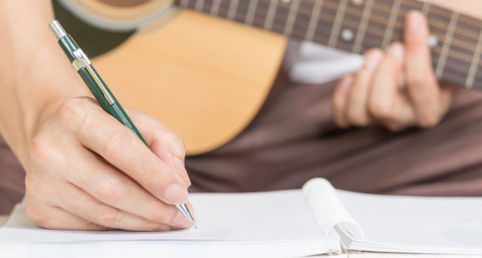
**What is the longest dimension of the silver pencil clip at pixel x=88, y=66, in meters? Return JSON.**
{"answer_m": 0.034}

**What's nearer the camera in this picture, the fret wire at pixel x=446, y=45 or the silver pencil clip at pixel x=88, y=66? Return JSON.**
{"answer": "silver pencil clip"}

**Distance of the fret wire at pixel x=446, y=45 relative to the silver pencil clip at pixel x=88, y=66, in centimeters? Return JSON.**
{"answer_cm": 39.5}

